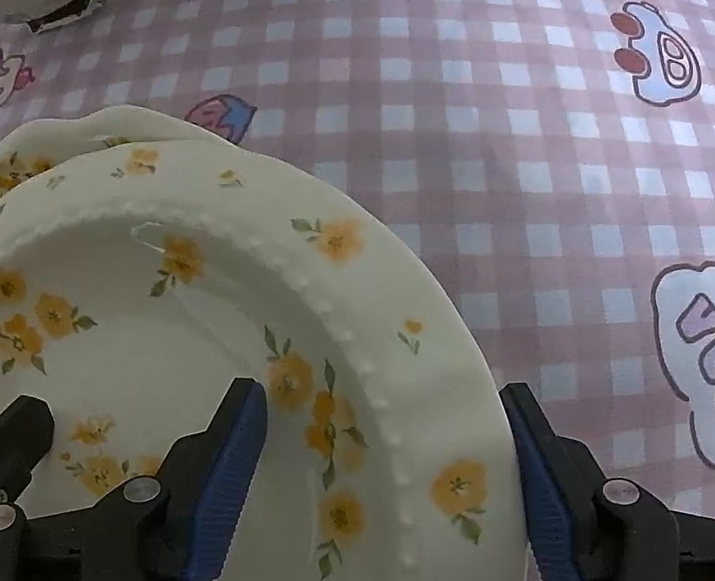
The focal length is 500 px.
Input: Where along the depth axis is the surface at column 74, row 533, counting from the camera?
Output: 0.068 metres, roughly.
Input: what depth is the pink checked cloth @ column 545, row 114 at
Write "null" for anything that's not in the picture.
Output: Close to 0.175 metres.
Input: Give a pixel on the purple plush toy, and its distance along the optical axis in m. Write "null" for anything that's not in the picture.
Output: null
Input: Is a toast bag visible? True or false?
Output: false
